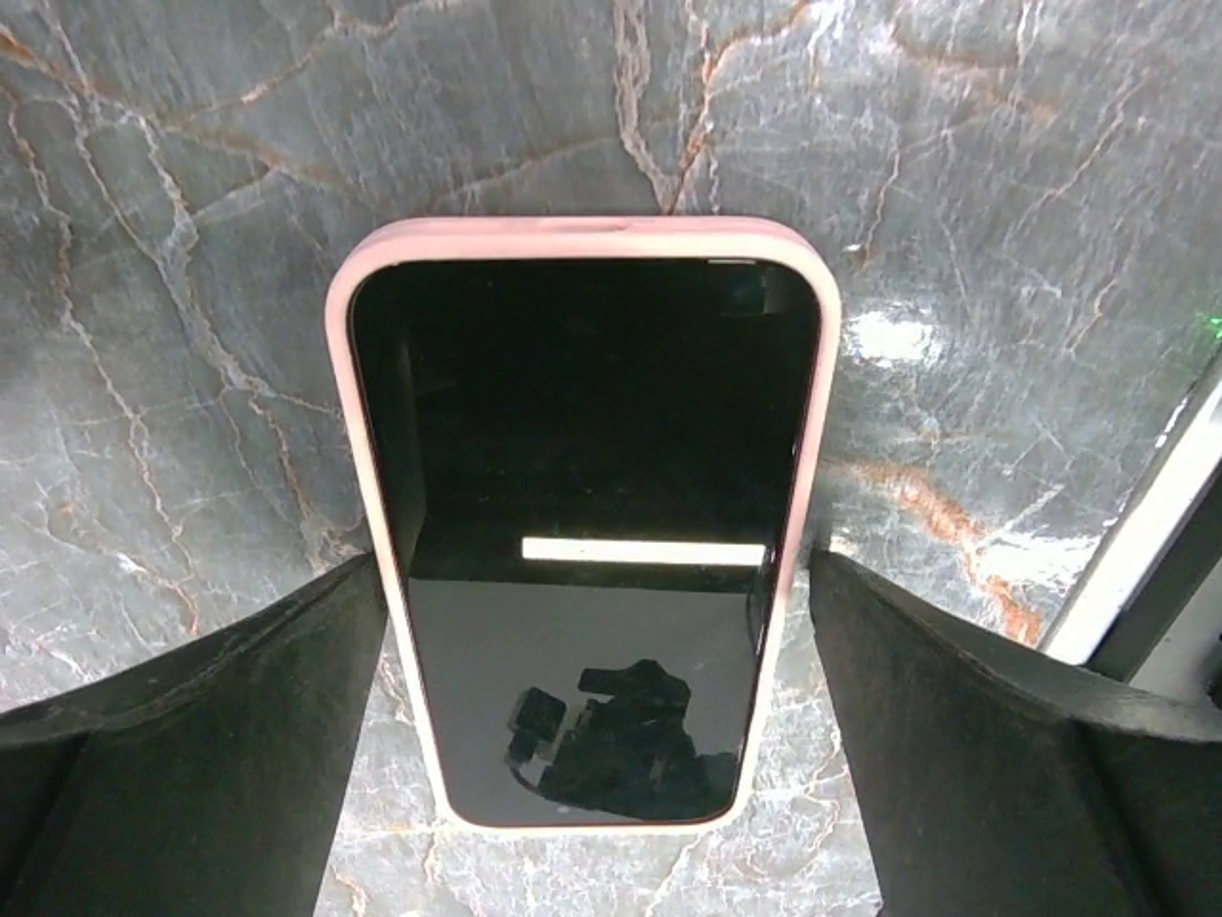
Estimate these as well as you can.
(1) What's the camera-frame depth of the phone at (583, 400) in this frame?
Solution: about 11.7 cm
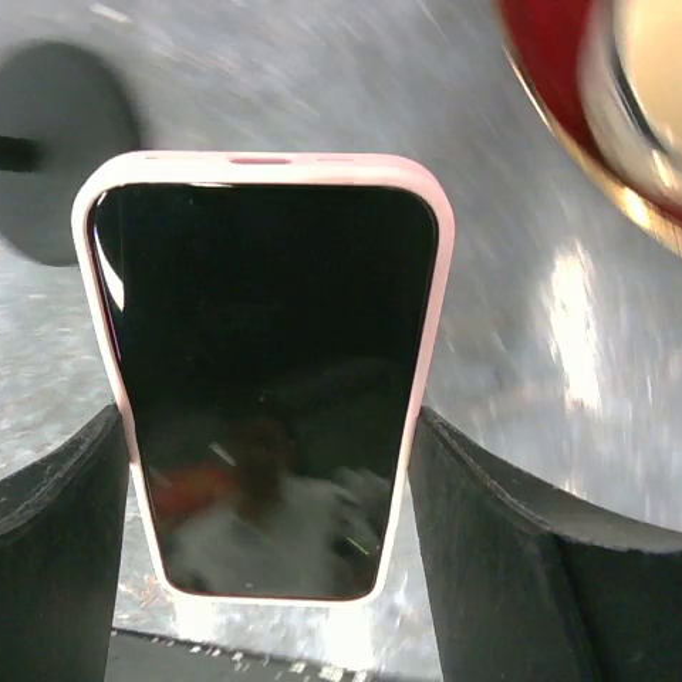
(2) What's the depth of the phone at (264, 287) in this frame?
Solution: about 11.3 cm
